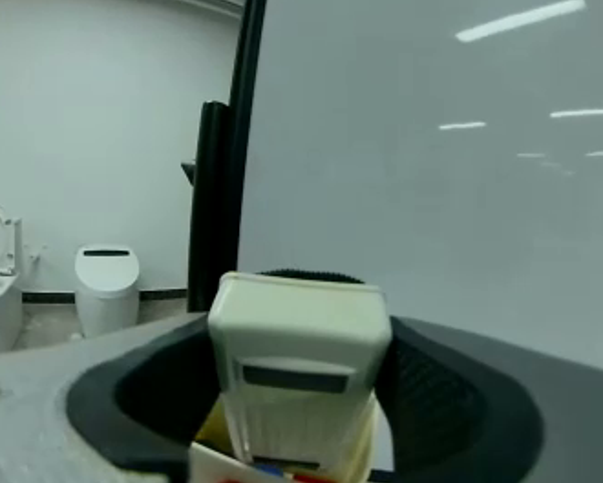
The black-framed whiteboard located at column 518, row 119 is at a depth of fifteen centimetres.
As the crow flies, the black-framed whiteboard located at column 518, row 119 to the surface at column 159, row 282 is two hundred fifty-four centimetres.
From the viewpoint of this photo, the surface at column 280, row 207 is twenty centimetres away.
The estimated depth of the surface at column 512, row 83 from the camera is fourteen centimetres.
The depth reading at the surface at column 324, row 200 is nineteen centimetres.
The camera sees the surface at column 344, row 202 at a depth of eighteen centimetres.
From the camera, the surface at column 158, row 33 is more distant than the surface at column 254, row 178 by one hundred forty-six centimetres.
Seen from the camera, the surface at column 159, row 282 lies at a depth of two hundred twenty-five centimetres.
